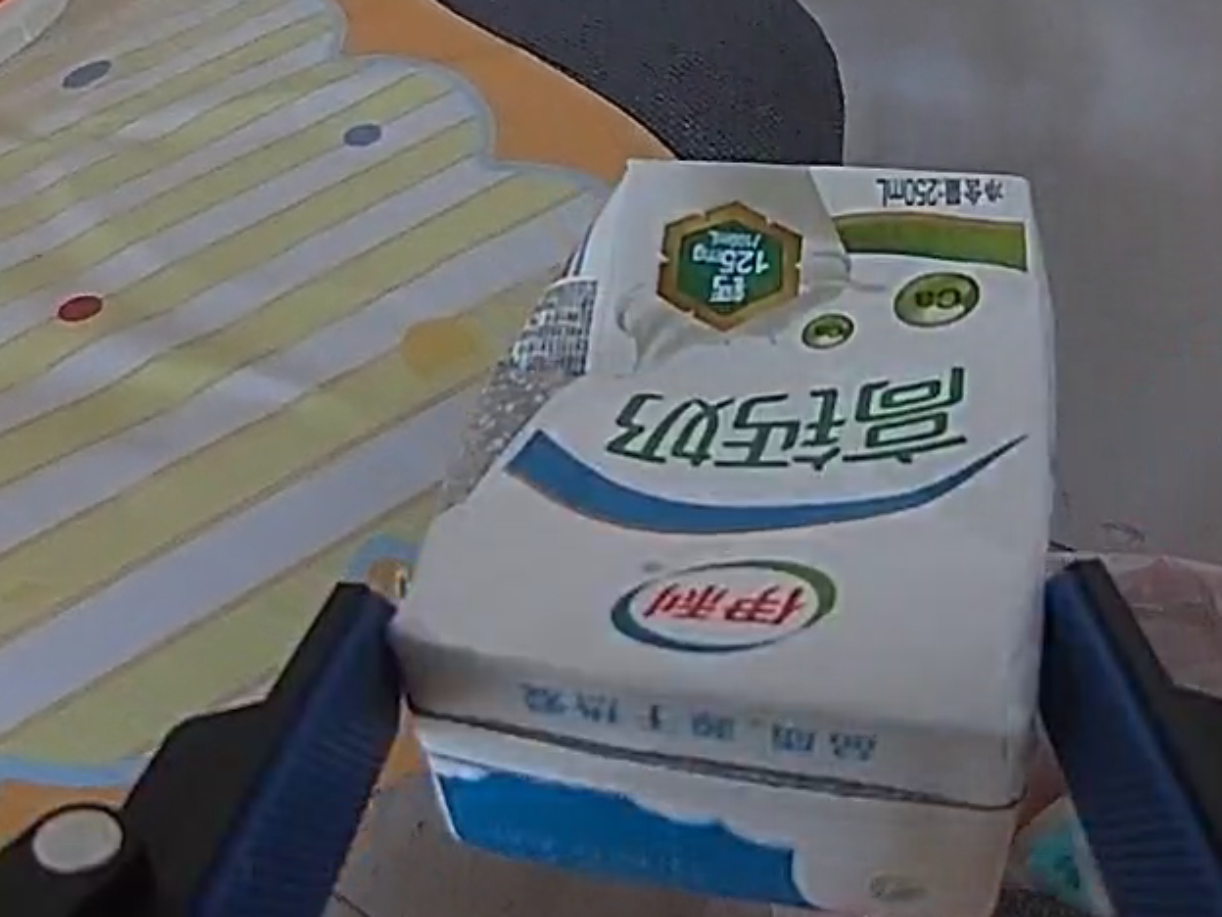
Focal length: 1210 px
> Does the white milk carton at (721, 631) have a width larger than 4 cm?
yes
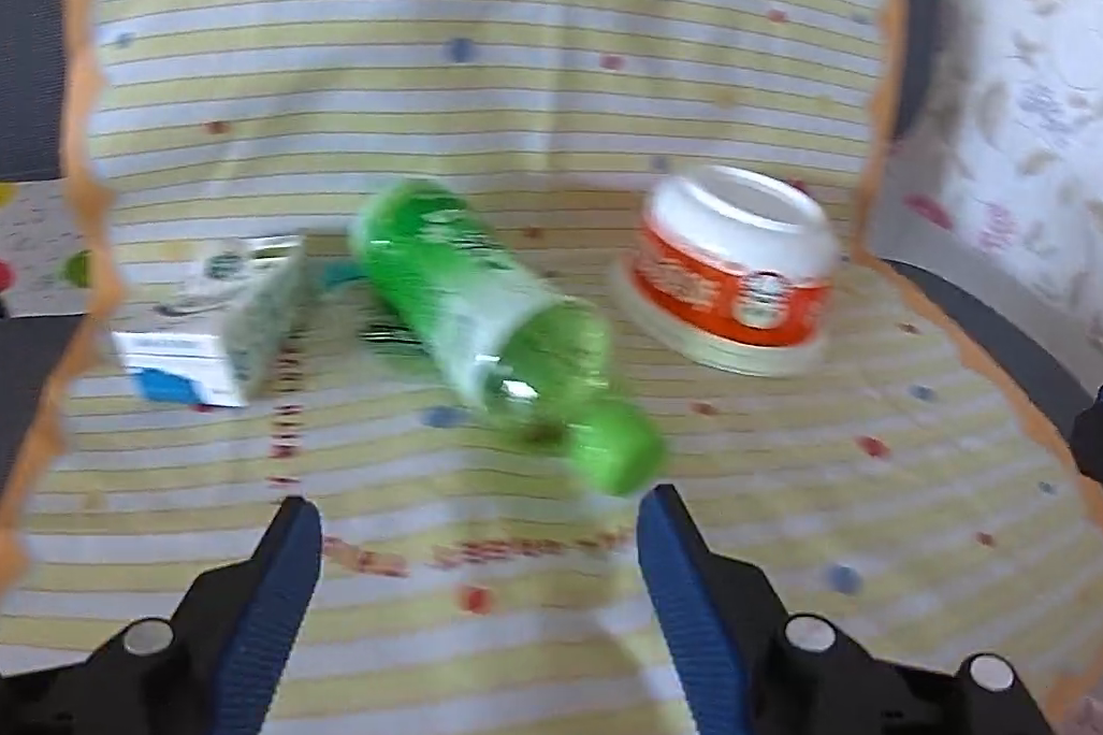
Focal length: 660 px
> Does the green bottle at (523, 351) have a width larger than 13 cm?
no
